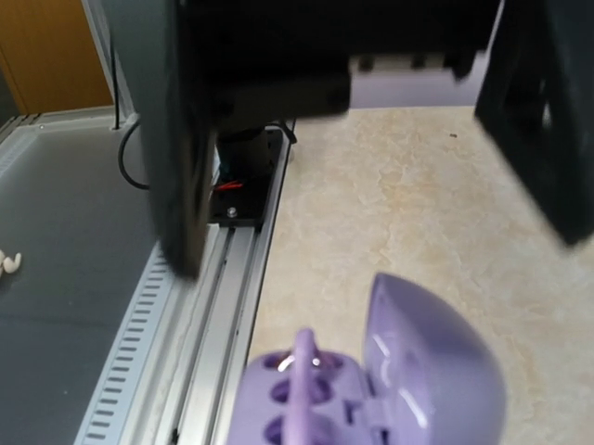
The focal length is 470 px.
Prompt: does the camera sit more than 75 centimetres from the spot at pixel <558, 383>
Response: No.

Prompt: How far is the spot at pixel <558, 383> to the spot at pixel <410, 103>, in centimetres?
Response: 50.0 centimetres.

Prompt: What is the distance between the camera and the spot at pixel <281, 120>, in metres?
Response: 0.168 metres.

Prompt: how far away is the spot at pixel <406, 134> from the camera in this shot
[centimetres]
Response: 64.0 centimetres.

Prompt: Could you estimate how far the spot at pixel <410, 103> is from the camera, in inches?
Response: 28.5 inches.

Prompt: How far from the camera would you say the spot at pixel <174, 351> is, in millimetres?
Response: 407 millimetres.

